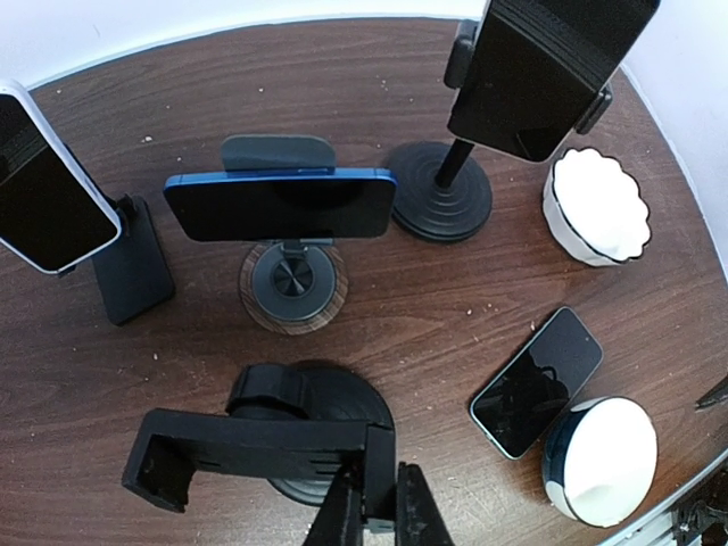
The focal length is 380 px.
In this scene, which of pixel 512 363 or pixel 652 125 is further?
pixel 652 125

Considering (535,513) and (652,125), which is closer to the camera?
(535,513)

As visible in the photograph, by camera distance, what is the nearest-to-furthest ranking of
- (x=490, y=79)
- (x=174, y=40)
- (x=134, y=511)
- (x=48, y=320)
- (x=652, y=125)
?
(x=490, y=79) < (x=134, y=511) < (x=48, y=320) < (x=174, y=40) < (x=652, y=125)

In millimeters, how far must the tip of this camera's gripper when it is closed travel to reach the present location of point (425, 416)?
227

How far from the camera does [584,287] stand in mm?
366

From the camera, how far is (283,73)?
15.66 inches

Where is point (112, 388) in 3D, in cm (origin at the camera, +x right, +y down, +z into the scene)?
(-23.2, 9.2, 27.6)

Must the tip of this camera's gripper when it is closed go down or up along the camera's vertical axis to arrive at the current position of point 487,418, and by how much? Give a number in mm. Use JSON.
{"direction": "down", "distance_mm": 62}

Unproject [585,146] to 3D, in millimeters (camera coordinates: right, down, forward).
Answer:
(277, -182, 431)

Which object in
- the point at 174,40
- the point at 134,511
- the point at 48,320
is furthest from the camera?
the point at 174,40

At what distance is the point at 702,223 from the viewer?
0.435m

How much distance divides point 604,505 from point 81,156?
64.9 centimetres

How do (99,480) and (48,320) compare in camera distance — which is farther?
(48,320)

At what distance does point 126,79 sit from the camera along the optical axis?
373mm

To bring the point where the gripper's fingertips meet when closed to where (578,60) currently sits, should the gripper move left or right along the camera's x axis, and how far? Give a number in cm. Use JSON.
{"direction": "right", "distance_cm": 9.8}

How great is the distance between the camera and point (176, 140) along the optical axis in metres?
0.354

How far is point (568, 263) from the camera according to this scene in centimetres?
37.2

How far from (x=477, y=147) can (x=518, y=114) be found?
0.216 m

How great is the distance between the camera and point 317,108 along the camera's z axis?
0.387 m

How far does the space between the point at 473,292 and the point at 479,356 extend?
2.32 inches

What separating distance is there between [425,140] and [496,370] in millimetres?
246

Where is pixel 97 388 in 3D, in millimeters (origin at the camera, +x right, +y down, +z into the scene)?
(-249, 93, 274)

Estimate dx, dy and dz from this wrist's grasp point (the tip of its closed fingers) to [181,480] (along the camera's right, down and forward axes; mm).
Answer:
(-59, 6, 1)

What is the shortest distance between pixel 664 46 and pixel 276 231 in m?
0.725

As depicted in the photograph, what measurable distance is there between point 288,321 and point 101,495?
24.2cm

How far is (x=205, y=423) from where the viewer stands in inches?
3.51

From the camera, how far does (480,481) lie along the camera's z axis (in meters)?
0.296
